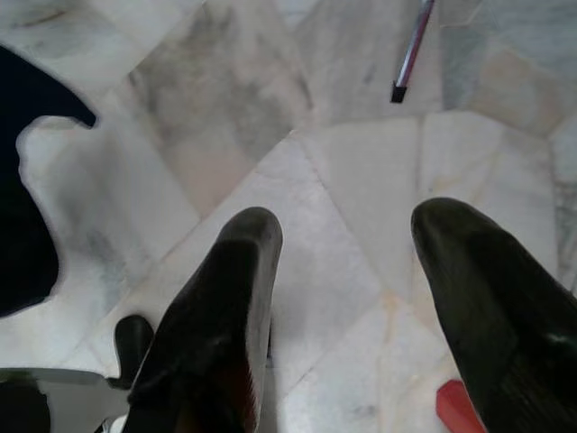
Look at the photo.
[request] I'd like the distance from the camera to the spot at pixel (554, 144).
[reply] Depth: 63.6 cm.
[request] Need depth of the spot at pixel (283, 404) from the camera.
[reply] Roughly 61.4 cm.
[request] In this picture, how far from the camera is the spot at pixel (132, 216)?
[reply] I'd say 62.5 cm.
